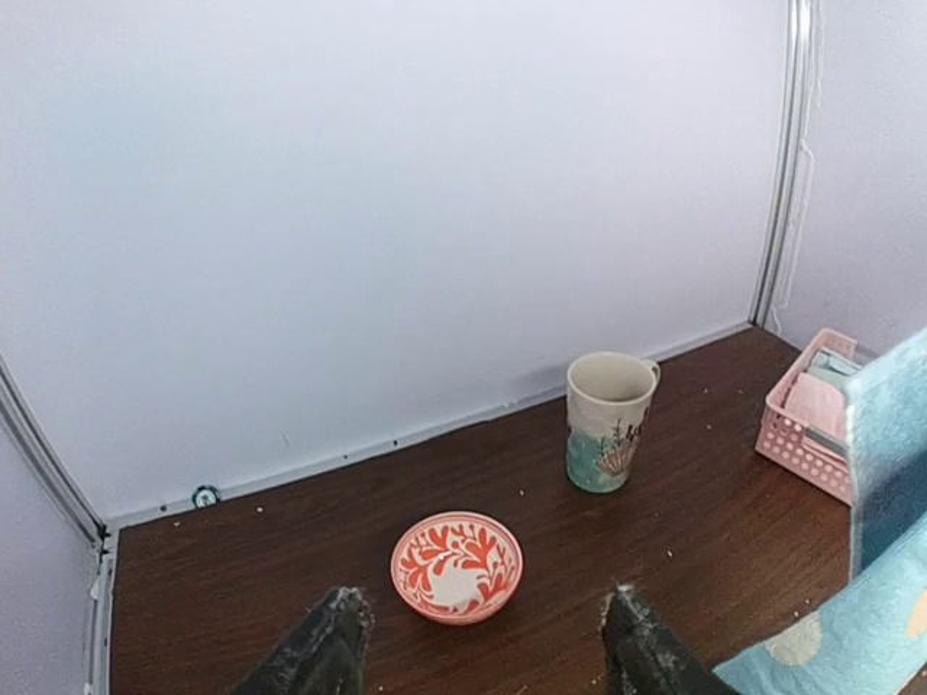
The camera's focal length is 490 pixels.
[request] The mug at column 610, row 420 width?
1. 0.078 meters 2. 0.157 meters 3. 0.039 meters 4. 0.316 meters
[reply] 1
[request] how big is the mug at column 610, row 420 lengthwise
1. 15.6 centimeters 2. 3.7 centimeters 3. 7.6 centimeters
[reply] 1
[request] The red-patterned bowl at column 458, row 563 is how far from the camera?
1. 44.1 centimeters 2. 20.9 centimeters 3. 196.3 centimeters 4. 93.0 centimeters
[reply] 1
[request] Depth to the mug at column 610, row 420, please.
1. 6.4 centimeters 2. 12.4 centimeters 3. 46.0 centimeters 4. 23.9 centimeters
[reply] 3
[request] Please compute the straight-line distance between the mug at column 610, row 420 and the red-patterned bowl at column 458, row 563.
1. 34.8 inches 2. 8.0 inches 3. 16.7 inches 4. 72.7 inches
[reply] 2
